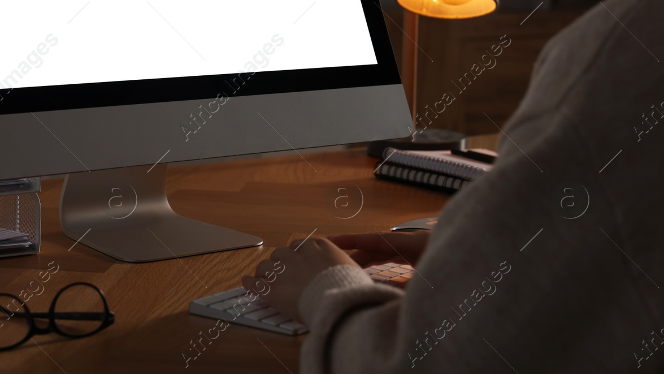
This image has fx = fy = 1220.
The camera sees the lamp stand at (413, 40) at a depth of 68.6 inches.
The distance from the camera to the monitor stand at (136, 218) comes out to 49.9 inches.
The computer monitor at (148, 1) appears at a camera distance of 46.3 inches.
